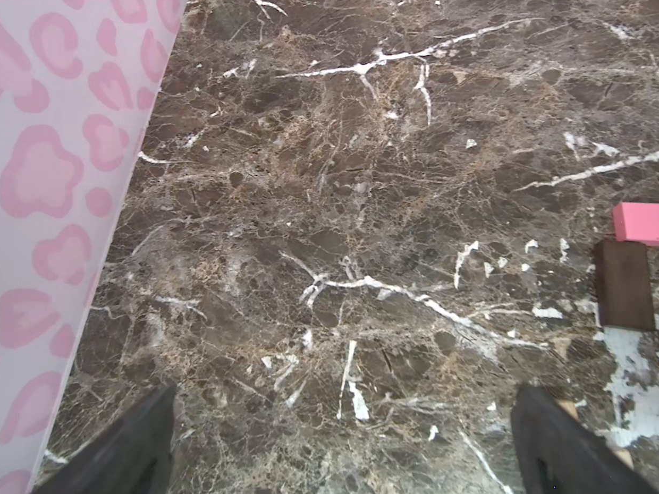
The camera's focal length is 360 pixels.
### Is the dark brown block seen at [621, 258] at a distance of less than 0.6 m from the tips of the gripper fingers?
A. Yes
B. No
A.

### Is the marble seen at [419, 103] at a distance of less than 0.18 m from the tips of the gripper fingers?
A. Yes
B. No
B.

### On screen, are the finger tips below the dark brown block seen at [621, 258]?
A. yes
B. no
A.

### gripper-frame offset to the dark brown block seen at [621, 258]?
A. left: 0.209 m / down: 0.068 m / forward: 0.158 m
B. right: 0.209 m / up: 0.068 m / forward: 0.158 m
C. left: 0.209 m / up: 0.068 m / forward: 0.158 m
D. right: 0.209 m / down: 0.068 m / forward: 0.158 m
D.

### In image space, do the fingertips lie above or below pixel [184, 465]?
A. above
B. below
A.

